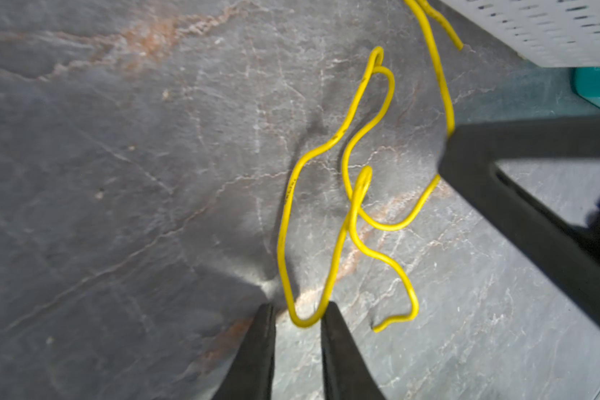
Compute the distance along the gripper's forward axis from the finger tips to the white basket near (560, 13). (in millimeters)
72
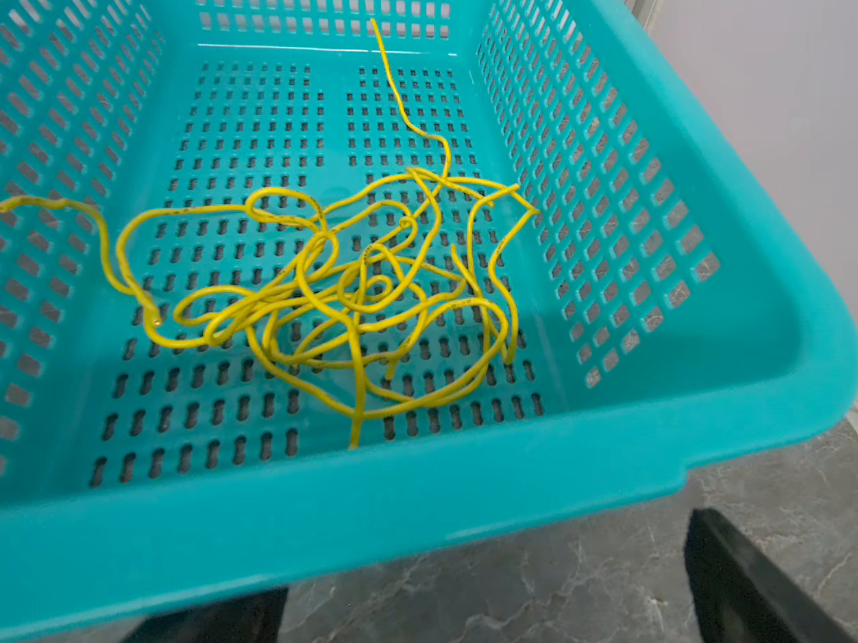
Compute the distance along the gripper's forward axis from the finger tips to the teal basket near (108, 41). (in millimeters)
197
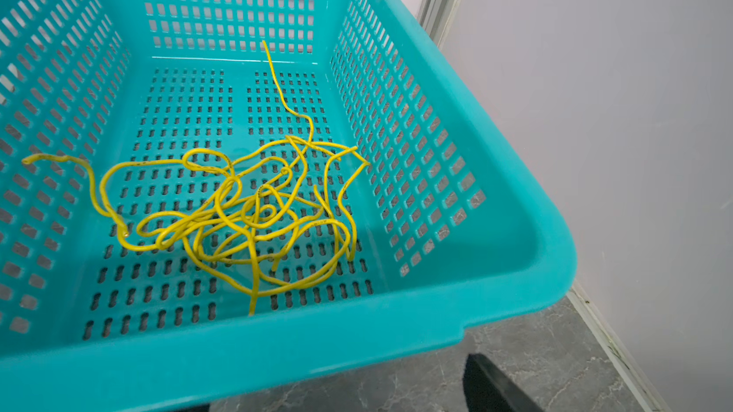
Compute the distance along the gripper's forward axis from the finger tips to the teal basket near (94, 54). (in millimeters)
197
